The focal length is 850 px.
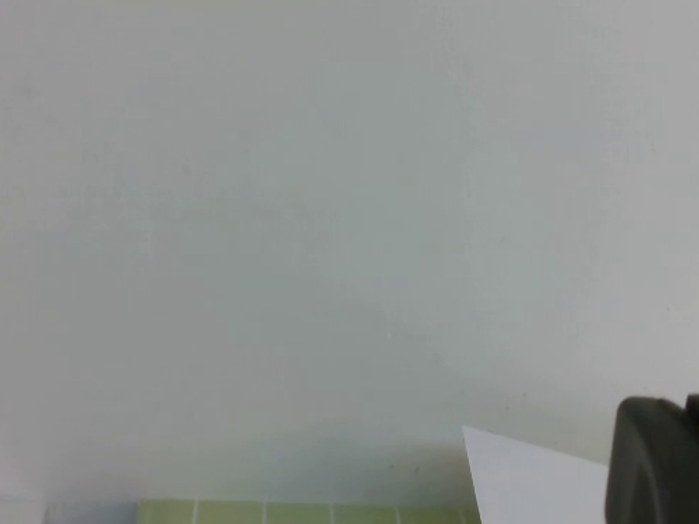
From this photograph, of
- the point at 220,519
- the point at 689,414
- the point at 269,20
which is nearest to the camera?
the point at 689,414

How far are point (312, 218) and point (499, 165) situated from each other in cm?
11.8

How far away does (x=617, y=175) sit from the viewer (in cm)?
53.6

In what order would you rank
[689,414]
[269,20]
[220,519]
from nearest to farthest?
[689,414]
[269,20]
[220,519]

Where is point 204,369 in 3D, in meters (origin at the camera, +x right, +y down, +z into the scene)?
(-0.095, 0.070, 0.559)

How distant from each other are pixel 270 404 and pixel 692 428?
496 mm

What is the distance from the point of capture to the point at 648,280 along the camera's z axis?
57.6 centimetres

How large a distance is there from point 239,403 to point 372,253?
0.140 m

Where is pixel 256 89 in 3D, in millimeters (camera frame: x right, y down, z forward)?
(-52, -96, 471)

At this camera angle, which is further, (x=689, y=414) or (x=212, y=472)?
(x=212, y=472)

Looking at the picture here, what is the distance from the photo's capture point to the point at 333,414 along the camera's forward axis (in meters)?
0.592

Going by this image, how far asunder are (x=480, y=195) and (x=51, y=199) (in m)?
0.254

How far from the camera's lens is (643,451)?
98 mm

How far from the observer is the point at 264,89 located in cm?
47.1

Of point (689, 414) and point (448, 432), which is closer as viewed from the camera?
point (689, 414)

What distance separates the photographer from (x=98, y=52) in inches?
17.70

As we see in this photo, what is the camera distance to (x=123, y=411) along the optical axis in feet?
1.853

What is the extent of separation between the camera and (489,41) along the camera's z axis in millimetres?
475

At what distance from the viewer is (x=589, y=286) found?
57.2cm

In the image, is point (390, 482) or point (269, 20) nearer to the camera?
point (269, 20)

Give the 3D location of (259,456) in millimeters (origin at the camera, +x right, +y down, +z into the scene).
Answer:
(-63, 136, 599)

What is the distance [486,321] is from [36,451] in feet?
1.017

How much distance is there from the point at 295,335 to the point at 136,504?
17.3 centimetres
